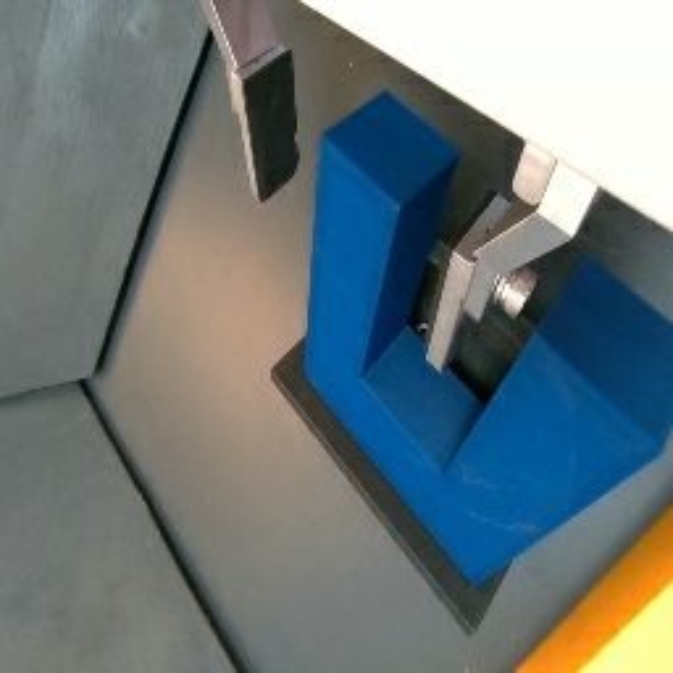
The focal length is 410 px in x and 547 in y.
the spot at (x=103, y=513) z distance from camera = 29.2 cm
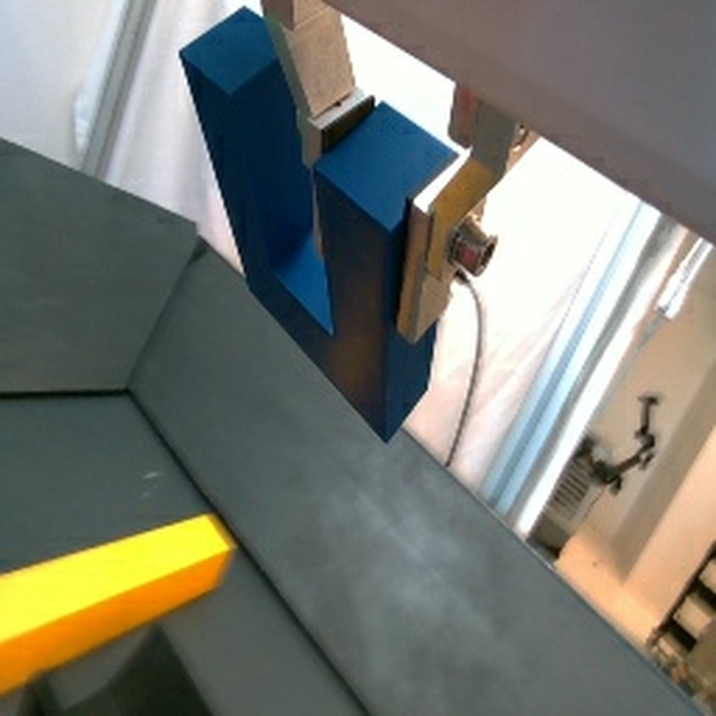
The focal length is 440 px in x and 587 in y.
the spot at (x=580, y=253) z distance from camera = 51.6 cm
